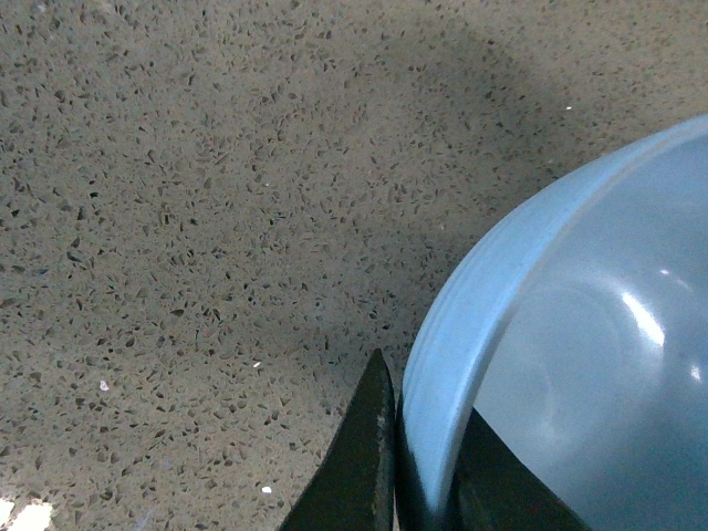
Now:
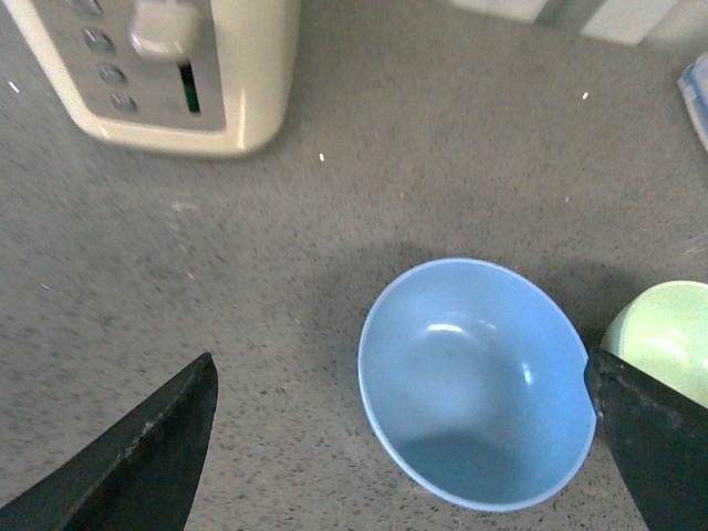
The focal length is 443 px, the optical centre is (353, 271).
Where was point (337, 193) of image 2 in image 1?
out of view
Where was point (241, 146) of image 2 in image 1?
out of view
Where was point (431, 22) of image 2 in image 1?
out of view
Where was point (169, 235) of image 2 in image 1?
out of view
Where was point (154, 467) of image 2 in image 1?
on the gripper
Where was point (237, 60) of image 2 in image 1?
out of view
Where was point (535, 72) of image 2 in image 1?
out of view
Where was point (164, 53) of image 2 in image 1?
out of view
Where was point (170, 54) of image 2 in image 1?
out of view
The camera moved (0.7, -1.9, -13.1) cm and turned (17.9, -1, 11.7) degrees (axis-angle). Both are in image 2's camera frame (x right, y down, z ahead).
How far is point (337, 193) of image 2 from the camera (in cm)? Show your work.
Same point in image 1: out of view, so can't triangulate
Depth ≈ 36.1 cm
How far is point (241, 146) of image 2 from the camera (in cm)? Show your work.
Same point in image 1: out of view, so can't triangulate
Depth ≈ 30.8 cm
